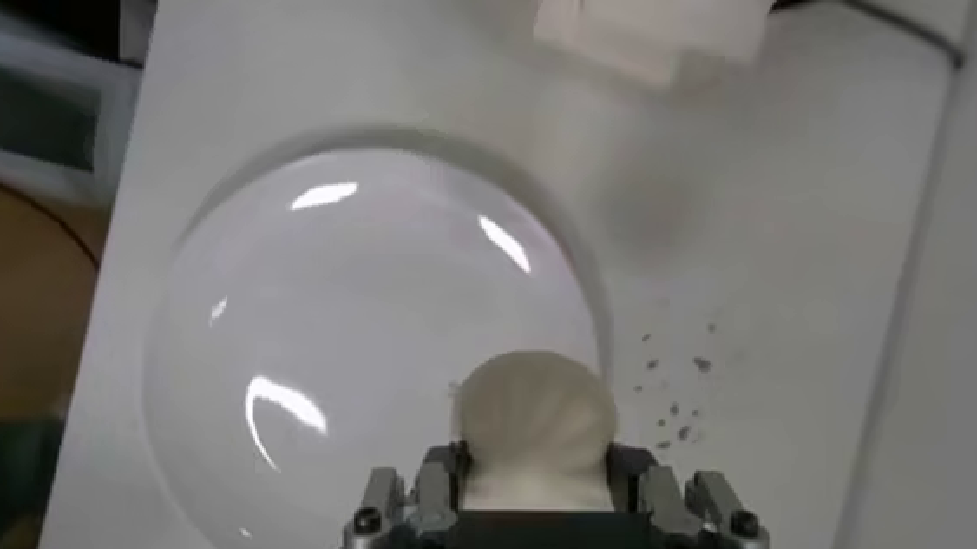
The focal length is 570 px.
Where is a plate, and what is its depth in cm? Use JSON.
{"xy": [370, 271], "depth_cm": 40.8}
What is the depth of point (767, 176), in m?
0.445
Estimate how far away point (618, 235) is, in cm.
43.4
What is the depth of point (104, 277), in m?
0.395
